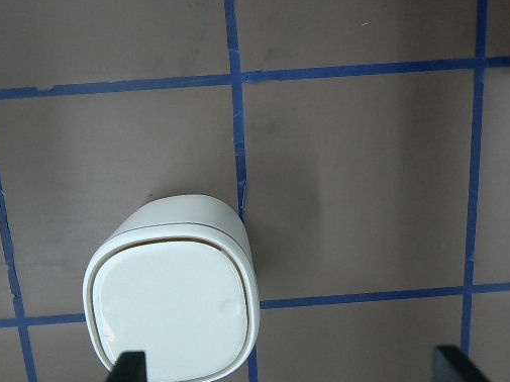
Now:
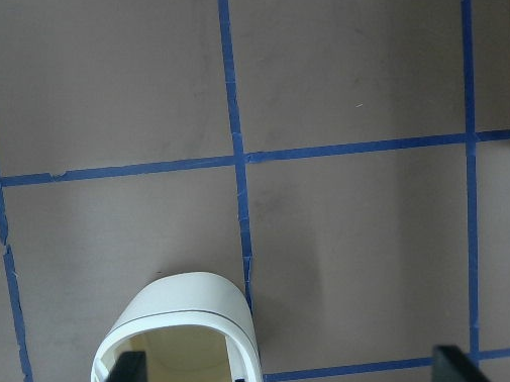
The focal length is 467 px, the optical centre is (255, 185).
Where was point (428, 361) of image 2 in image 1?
[422, 293]
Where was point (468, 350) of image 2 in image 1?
[461, 284]
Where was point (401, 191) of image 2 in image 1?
[404, 118]
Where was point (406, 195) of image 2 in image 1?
[409, 122]
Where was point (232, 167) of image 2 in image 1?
[228, 86]
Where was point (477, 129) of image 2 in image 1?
[487, 54]
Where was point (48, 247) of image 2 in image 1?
[36, 165]
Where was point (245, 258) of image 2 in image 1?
[240, 183]
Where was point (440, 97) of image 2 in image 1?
[451, 17]
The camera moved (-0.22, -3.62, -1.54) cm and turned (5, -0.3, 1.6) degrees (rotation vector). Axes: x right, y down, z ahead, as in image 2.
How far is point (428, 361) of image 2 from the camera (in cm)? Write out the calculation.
Same point in image 1: (422, 293)
Lens distortion: small
Without the rotation = (422, 293) rotated by (-5, 0.3, -1.6) degrees = (432, 332)
Shift in y = 332 - 361 = -29 px
Pixels from centre = 332 - 185 = 147 px
Depth = (focal length * move down - pixels from centre * move ahead) / shift = (467 * (-3.62) - 147 * (-1.54)) / (-29) = (-1690.54 - (-226.38)) / (-29) = -1464.16 / (-29) = 50.5 cm
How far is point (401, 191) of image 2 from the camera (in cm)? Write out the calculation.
Same point in image 1: (404, 118)
Lens distortion: small
Without the rotation = (404, 118) rotated by (-5, 0.3, -1.6) degrees = (404, 155)
Shift in y = 155 - 191 = -36 px
Pixels from centre = 155 - 185 = -30 px
Depth = (focal length * move down - pixels from centre * move ahead) / shift = (467 * (-3.62) - (-30) * (-1.54)) / (-36) = (-1690.54 - 46.2) / (-36) = -1736.74 / (-36) = 48.2 cm
